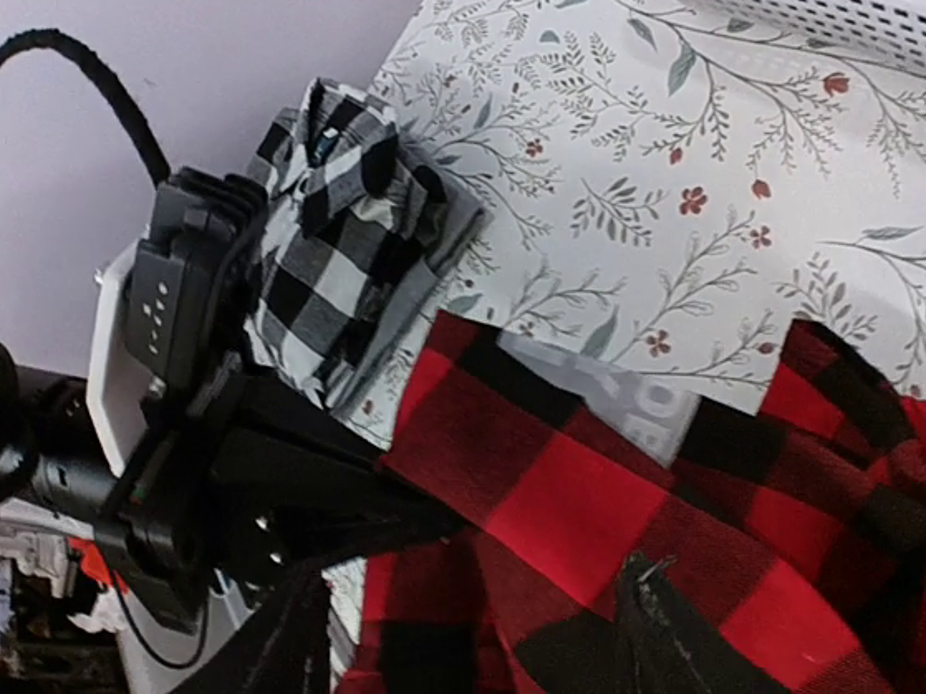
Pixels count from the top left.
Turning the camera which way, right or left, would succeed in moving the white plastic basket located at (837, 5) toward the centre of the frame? Right
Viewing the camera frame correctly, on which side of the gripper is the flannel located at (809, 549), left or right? Right
